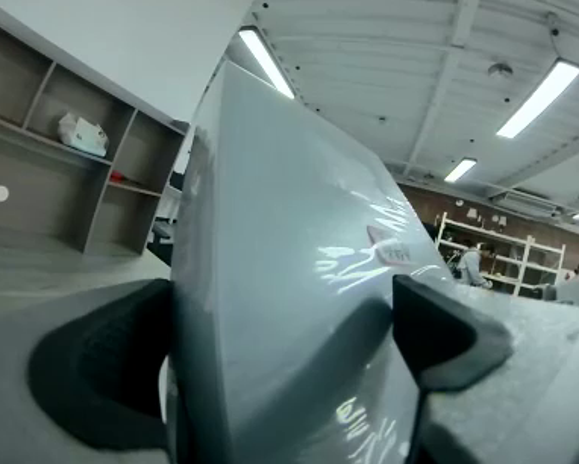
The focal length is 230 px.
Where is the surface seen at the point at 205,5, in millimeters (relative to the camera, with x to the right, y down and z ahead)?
(-405, -1024, 692)

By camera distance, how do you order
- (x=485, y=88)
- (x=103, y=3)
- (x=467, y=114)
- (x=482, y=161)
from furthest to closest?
(x=482, y=161) > (x=467, y=114) > (x=485, y=88) > (x=103, y=3)

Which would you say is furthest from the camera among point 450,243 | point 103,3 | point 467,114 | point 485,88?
point 450,243

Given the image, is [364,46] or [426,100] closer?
[364,46]

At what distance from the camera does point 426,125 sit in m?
2.478

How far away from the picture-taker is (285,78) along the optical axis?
2.168 meters

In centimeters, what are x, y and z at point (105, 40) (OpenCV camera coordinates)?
(-64.6, -60.9, 47.0)

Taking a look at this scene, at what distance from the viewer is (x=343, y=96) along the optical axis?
2819 millimetres

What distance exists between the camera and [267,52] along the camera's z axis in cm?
171.7

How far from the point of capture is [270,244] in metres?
0.093

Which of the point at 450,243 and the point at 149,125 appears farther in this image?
the point at 450,243

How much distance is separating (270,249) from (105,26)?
97.7 cm

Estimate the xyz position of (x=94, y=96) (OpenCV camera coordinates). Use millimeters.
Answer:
(-692, -430, 556)

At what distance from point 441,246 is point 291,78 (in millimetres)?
4306

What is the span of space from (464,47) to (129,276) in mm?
2466

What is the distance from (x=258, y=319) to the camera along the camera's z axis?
0.253ft

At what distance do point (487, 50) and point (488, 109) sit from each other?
0.972 metres

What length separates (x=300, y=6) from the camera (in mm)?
1428

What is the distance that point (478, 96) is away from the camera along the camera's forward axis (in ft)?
5.815

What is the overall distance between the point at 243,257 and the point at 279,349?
34mm

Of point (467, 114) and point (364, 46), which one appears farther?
point (467, 114)

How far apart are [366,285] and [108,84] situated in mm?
906

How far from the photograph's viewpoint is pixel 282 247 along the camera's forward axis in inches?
3.78
